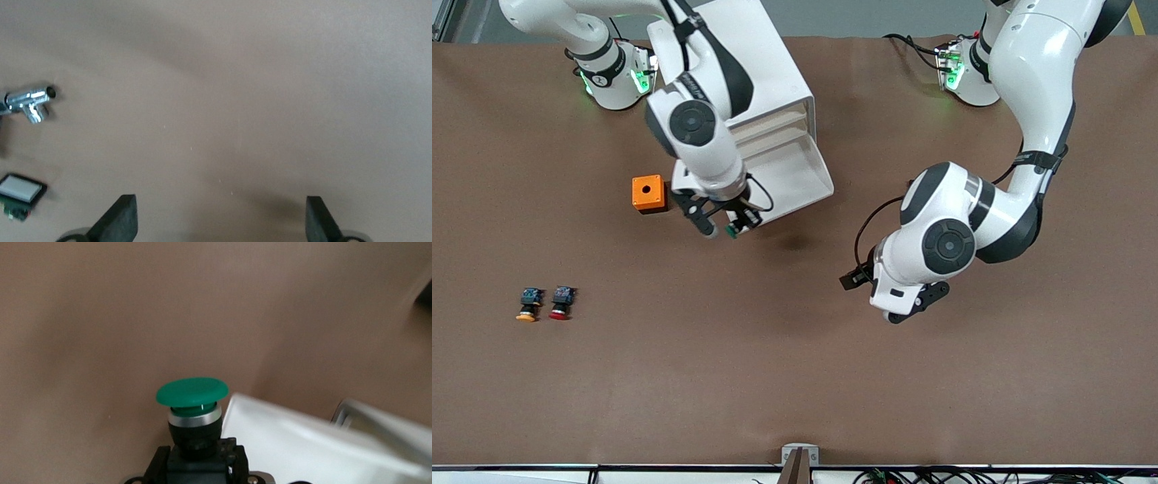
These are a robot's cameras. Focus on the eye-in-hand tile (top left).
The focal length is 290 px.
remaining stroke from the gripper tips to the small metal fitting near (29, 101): 5.8 in
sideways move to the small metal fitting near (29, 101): 8.5 in left
